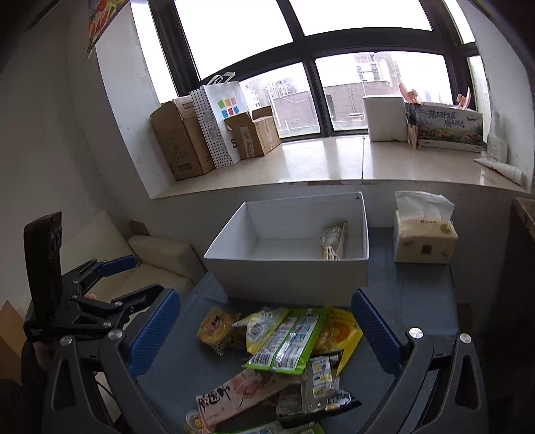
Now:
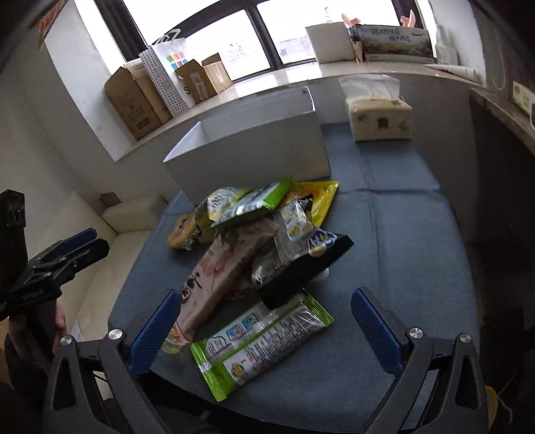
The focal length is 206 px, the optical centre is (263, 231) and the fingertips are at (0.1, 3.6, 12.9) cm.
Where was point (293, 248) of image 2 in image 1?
[314, 403]
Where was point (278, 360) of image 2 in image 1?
out of view
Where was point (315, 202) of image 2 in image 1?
[343, 343]
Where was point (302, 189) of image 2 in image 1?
[334, 319]
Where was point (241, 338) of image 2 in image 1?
out of view
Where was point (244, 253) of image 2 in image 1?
[274, 392]
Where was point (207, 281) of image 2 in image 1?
[236, 398]
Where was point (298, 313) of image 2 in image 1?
out of view
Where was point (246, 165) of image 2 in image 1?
[288, 285]
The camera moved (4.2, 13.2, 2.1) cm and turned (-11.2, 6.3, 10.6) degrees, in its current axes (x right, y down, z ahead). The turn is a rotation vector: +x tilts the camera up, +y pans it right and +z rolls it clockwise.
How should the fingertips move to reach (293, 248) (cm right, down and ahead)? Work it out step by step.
Match in image 1: (314, 403)
Lens distortion: too large to triangulate
Depth by eye ≈ 18.6 cm
Right of the camera = (x - centre x) * depth / focal length = (293 - 263) * 18.6 / 206 = 2.7 cm
Down from the camera = (y - centre y) * depth / focal length = (248 - 231) * 18.6 / 206 = 1.5 cm
Offset = (right, down, depth) - fingertips = (2.7, 1.5, 18.6) - (0.1, 3.6, 12.9) = (2.6, -2.1, 5.7) cm
Would closing now pinch that exact spot? no
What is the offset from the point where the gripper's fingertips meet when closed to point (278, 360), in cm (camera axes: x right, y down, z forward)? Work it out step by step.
Match in image 1: out of view, so can't triangulate
Depth by eye ≈ 17.4 cm
Right of the camera ≈ 1.4 cm
Down from the camera ≈ 12.8 cm
Offset = (right, down, depth) - fingertips = (1.4, 12.8, 17.4) - (0.1, 3.6, 12.9) = (1.3, 9.2, 4.5) cm
Would closing now pinch that exact spot? no
